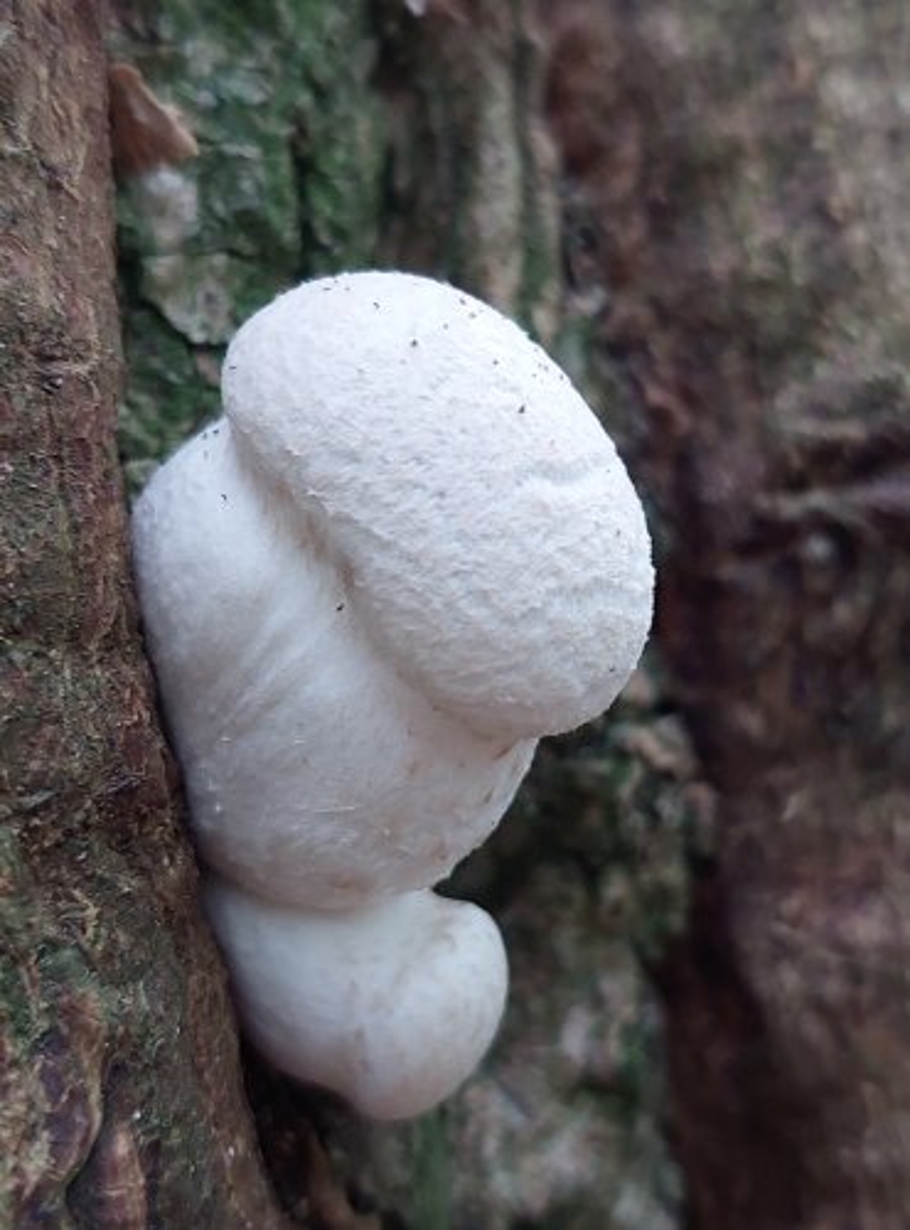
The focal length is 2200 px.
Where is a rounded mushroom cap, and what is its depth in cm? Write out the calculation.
Pixel: (451, 495)
Endpoints: (298, 289), (608, 702)
Size in the image = sqrt((608 - 298)^2 + (702 - 289)^2) = 516 px
Physical size: about 5.7 cm
Depth = focal length * physical size / size in the image = 2200 * 5.7 / 516 = 24.3 cm
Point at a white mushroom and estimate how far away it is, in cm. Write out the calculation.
Pixel: (377, 635)
Endpoints: (333, 1086), (421, 281)
Size in the image = sqrt((421 - 333)^2 + (1086 - 281)^2) = 810 px
Physical size: about 9.2 cm
Depth = focal length * physical size / size in the image = 2200 * 9.2 / 810 = 25.0 cm
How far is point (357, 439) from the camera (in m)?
0.240
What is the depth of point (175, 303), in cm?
30.8
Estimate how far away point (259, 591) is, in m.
0.253
